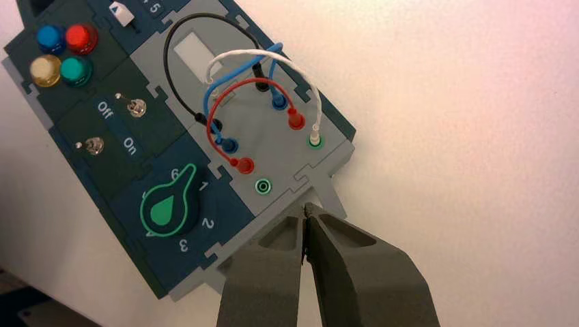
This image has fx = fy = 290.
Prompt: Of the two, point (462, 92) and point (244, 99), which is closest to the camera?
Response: Point (244, 99).

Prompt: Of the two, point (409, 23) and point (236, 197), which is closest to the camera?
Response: Point (236, 197).

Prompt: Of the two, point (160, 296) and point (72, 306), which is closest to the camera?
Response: Point (160, 296).

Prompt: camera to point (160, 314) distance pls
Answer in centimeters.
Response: 32.9cm.

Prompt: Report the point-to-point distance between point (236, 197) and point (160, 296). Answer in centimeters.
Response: 10.6cm.

